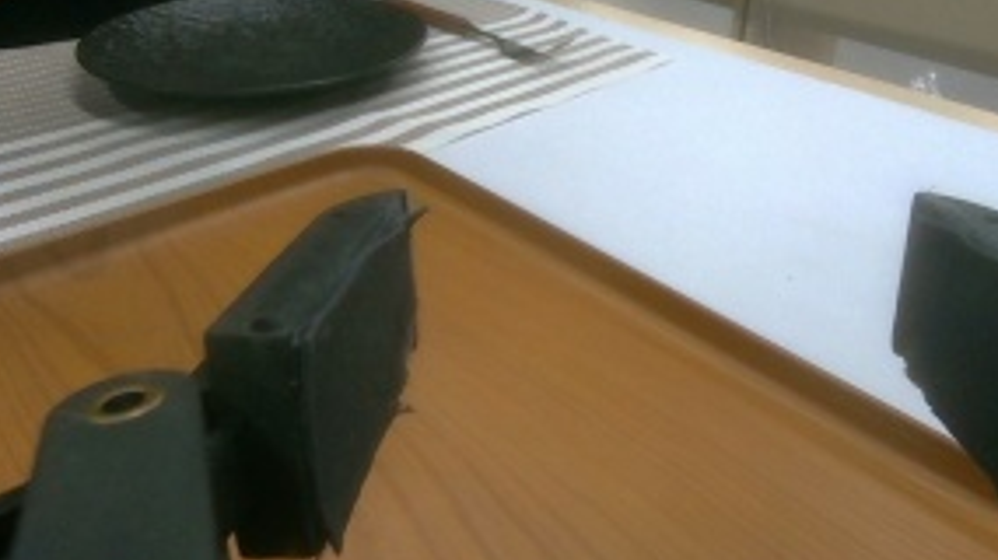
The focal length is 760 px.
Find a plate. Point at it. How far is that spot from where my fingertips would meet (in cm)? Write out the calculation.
Where the fingertips would meet: at (647, 229), depth ≈ 11.2 cm
Plate: at (253, 40), depth ≈ 51.5 cm
Ahead = object depth - fingertip depth = 51.5 - 11.2 = 40.3 cm
Right of the fingertips ≈ -23.5 cm
Down from the fingertips ≈ -10.5 cm
Straight-line distance = √(ahead² + right² + down²) = √(40.3² + (-23.5)² + (-10.5)²) = 47.8 cm
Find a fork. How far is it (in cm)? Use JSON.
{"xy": [477, 29], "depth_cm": 58.3}
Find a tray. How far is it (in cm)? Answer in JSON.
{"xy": [583, 411], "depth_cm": 24.4}
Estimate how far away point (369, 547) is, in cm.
19.6
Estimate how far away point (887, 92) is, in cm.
54.9
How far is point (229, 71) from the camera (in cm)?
46.6
